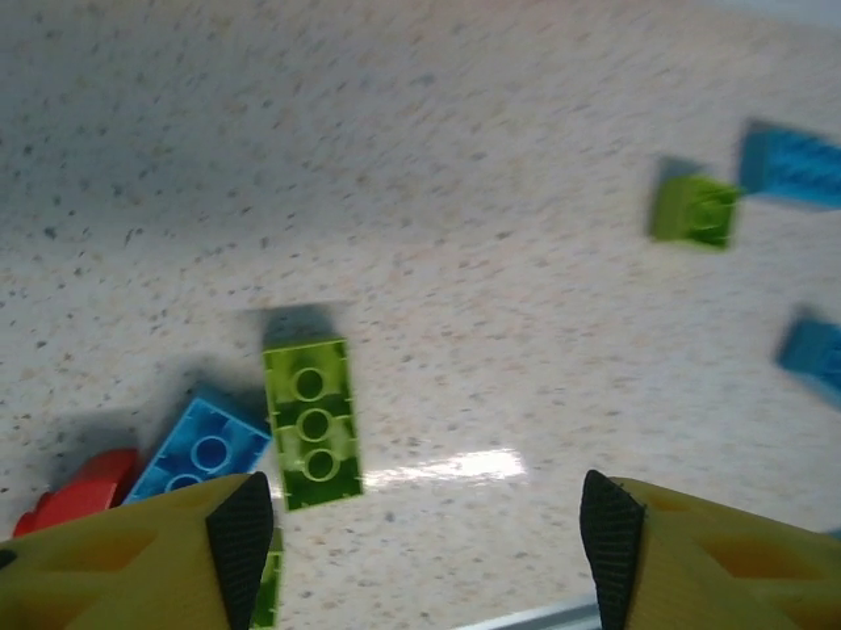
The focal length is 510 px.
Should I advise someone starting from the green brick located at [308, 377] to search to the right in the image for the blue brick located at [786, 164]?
yes
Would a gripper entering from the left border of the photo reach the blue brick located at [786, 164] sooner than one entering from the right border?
no
